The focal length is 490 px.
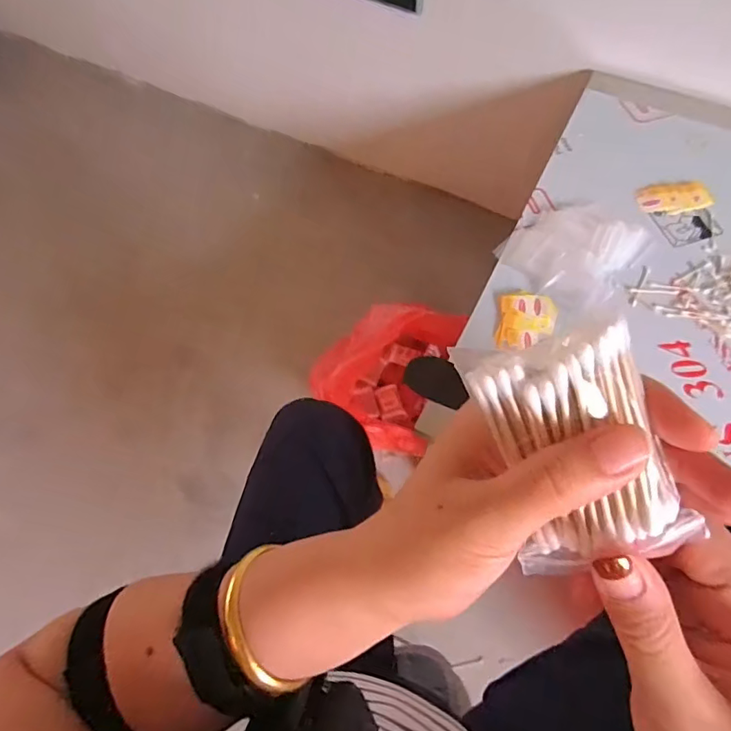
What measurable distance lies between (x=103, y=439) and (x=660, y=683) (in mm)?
1273

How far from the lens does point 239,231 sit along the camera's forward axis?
1491mm

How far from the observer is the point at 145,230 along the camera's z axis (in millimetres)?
1464

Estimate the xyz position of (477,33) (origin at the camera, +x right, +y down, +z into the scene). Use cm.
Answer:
(29.9, -87.5, 126.6)

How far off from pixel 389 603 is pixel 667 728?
0.328ft

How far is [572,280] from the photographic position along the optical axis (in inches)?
27.91

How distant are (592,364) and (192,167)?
5.382ft

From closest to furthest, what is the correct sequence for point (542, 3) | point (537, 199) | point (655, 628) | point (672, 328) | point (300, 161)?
point (655, 628) → point (672, 328) → point (537, 199) → point (542, 3) → point (300, 161)

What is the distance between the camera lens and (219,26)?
190.2cm

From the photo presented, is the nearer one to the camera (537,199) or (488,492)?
(488,492)

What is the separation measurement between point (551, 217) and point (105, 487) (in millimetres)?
1107

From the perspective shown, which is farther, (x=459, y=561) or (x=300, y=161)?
(x=300, y=161)

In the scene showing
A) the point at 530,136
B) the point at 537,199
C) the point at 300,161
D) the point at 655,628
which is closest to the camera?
the point at 655,628

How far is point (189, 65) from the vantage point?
6.724 feet

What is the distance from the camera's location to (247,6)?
70.87 inches

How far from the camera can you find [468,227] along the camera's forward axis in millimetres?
1497

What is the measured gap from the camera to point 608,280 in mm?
705

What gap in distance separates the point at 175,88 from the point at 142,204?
865 millimetres

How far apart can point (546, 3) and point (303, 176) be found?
0.77 meters

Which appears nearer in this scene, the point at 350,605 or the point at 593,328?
the point at 350,605

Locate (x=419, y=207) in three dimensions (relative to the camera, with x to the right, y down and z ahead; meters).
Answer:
(0.167, -0.480, 1.482)

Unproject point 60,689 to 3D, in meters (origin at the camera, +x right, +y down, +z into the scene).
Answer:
(-0.144, 0.154, 0.248)

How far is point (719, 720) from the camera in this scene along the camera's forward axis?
0.15m
